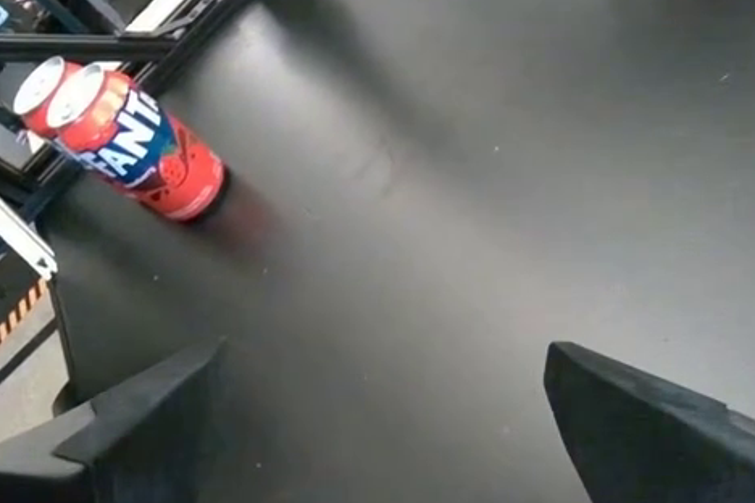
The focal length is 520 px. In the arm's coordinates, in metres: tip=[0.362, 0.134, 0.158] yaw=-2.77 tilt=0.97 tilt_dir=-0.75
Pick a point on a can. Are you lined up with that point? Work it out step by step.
Can: pixel (129, 141)
Going straight down, the gripper lands at: (562, 449)
Gap right in the picture ≈ -0.224 m
Gap up in the picture ≈ 0.205 m
Picture right, in the arm's axes = (cos(yaw), sin(yaw)) = (cos(-2.77), sin(-2.77)) = (-0.932, -0.363)
Picture up, in the arm's axes = (-sin(yaw), cos(yaw)) = (0.363, -0.932)
Move = gap right × picture right + gap up × picture up = -0.224 × (-0.932, -0.363) + 0.205 × (0.363, -0.932) = (0.283, -0.110) m
Target = tip + move = (0.362, 0.134) + (0.283, -0.110) = (0.645, 0.024) m
Length of the move = √(0.283² + (-0.110)²) = 0.304 m
Lined up (within 0.02 m)? 0.304 ≥ 0.02, so no
